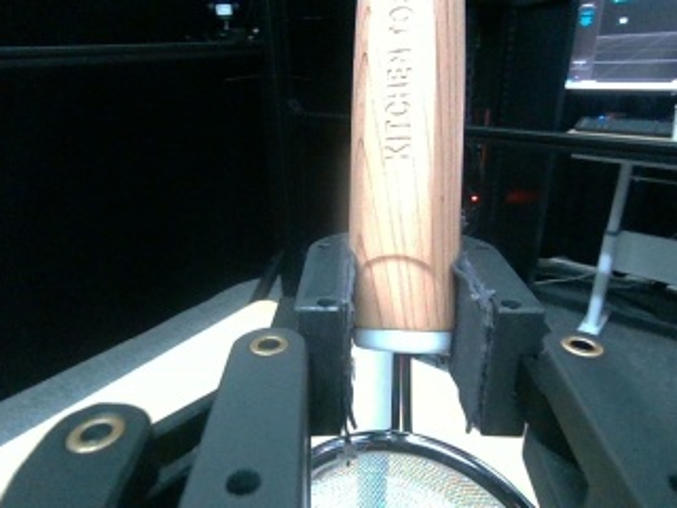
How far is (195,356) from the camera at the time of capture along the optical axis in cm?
63.0

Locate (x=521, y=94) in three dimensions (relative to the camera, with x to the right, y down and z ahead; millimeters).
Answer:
(626, -546, 1547)

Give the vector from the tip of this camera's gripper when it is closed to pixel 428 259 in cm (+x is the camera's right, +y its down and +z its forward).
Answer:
(0.6, -0.5, -1.8)

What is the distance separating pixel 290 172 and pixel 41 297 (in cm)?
81.9

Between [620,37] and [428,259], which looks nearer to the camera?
[428,259]

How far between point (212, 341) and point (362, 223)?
60.9 cm

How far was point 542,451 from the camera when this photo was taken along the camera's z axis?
0.226 feet

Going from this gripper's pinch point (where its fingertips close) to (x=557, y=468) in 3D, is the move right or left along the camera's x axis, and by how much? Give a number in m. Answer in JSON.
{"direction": "right", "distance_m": 0.020}

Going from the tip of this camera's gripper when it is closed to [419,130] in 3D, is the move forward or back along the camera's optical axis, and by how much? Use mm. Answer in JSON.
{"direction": "back", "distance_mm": 19}

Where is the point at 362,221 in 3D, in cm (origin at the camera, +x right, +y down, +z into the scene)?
(0.5, -0.7, 9.7)

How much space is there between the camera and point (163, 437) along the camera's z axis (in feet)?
0.210

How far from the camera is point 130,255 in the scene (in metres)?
1.533

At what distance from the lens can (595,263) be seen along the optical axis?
77.75 inches

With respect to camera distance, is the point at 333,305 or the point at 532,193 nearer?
the point at 333,305

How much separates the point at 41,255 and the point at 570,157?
1929 millimetres

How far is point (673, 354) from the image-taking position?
1.493 meters

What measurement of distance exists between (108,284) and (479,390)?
161.6 centimetres

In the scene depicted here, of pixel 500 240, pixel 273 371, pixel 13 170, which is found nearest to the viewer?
pixel 273 371

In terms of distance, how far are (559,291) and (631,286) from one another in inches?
11.52

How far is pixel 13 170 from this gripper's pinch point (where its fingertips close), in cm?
142.7

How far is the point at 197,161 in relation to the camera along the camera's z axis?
1643mm

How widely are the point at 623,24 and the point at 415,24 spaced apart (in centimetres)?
174.3

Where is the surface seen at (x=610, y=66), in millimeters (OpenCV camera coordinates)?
(901, -621, 1485)

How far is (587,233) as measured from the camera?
1.944m

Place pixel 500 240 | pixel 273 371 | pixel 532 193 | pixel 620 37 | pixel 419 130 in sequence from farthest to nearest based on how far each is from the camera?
pixel 500 240, pixel 532 193, pixel 620 37, pixel 419 130, pixel 273 371

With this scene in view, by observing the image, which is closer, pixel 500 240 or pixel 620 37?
pixel 620 37

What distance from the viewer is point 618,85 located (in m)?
1.473
